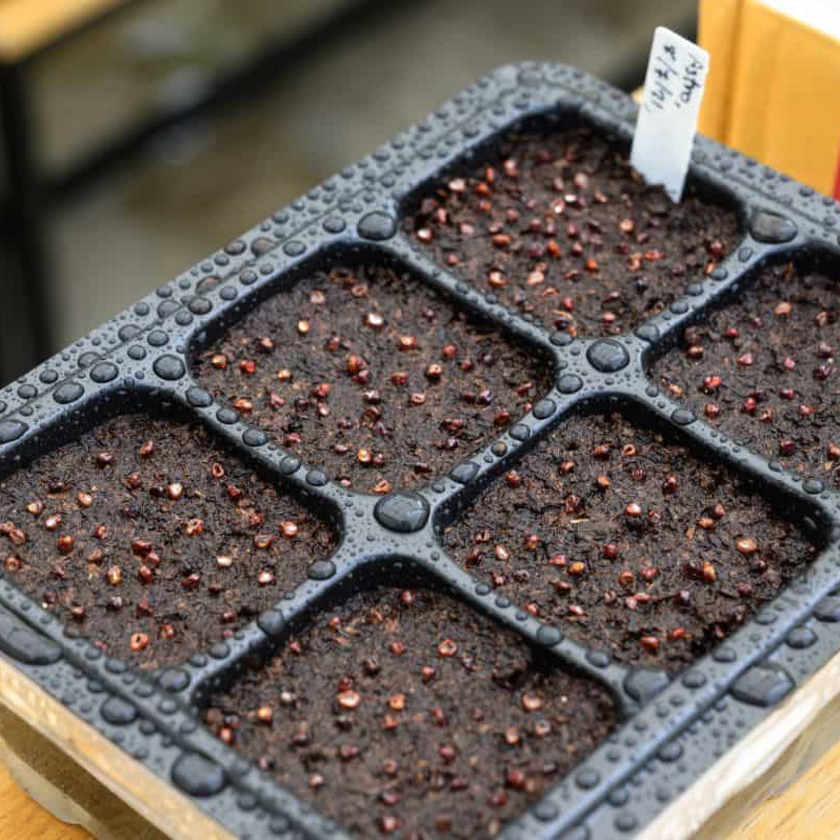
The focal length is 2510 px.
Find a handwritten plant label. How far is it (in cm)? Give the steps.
Location: (668, 112)
Opposite edges: (666, 194), (677, 34)
Span in pixels = √((677 - 666)² + (194 - 34)²) = 160 px
Physical span ≈ 4.8 cm
Distance from the camera = focal length · physical span / span in pixels = 2510 · 4.8 / 160 = 75.3 cm
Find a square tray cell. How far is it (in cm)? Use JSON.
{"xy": [146, 536], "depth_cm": 68.8}
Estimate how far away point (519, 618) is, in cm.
66.1
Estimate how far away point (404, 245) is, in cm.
75.0
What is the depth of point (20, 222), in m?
1.070
